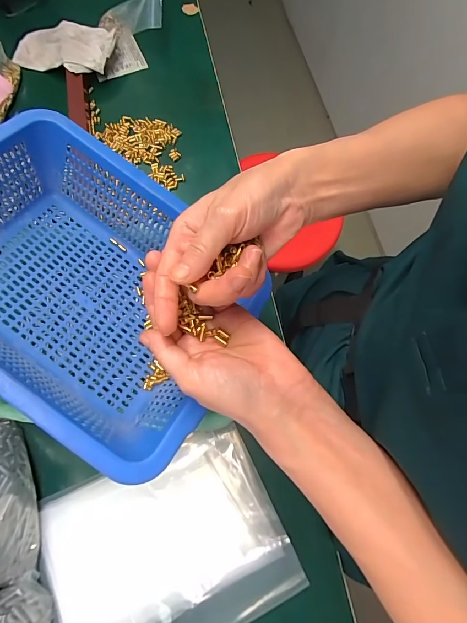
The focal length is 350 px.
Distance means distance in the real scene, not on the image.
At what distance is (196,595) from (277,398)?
0.277 m

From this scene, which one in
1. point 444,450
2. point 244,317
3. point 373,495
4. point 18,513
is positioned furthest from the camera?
point 18,513

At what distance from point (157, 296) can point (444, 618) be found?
8.53 inches

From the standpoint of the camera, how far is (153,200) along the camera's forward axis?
0.350 m

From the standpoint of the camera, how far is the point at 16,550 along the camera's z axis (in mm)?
346

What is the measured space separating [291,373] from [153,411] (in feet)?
0.535

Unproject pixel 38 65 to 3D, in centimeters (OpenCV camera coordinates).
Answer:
(-34.0, -42.9, 53.8)

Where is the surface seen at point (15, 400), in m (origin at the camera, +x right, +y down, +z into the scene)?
(-0.157, 0.062, 0.244)

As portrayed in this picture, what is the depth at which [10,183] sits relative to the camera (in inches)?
13.16

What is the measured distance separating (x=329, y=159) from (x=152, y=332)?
17.4 centimetres

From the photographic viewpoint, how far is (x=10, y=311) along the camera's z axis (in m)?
0.345

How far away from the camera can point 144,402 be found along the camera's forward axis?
36.5 cm

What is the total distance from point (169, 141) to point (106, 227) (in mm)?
227

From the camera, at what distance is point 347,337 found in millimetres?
330

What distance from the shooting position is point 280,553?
0.391m

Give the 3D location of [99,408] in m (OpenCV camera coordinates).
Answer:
(-0.135, 0.093, 0.348)

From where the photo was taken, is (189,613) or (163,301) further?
(189,613)

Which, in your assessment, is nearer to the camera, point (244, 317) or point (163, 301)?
point (163, 301)

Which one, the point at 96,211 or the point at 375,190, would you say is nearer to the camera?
the point at 375,190

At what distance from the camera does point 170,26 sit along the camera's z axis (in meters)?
0.559

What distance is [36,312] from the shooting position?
1.169 feet

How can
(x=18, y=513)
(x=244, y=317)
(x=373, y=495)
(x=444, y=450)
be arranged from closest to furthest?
(x=444, y=450) < (x=373, y=495) < (x=244, y=317) < (x=18, y=513)

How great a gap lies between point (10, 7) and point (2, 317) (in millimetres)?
644
